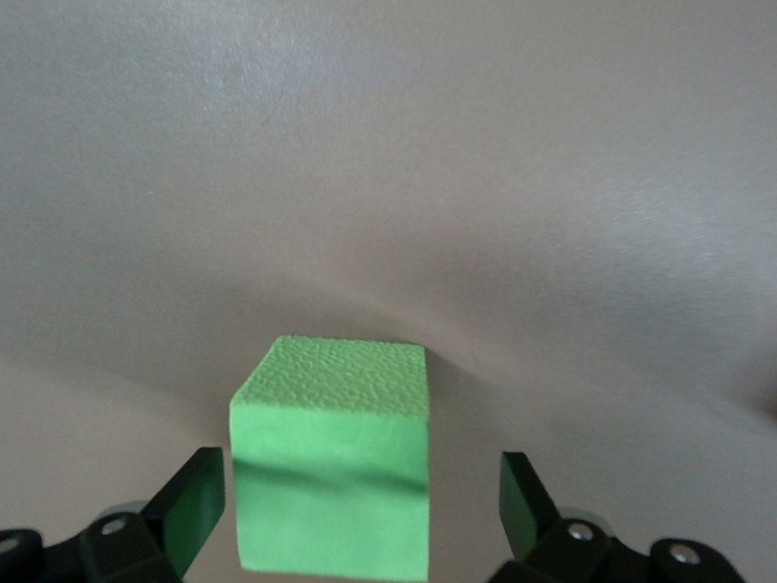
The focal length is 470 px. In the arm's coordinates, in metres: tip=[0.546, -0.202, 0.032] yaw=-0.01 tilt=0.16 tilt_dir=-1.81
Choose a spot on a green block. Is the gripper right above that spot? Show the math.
Green block: at (330, 415)
Where the gripper would land: (362, 474)
Gap right in the image ≈ -0.005 m
Gap up in the image ≈ 0.034 m
Image right, in the arm's axes = (cos(yaw), sin(yaw)) = (cos(-0.01), sin(-0.01)) = (1.000, -0.010)
Image up, in the arm's axes = (-sin(yaw), cos(yaw)) = (0.010, 1.000)
Move = gap right × image right + gap up × image up = -0.005 × (1.000, -0.010) + 0.034 × (0.010, 1.000) = (-0.005, 0.034) m
New position = tip + move = (0.546, -0.202) + (-0.005, 0.034) = (0.541, -0.168) m
Length of the move = √((-0.005)² + 0.034²) = 0.034 m
Lined up (within 0.02 m)? 0.034 ≥ 0.02, so no
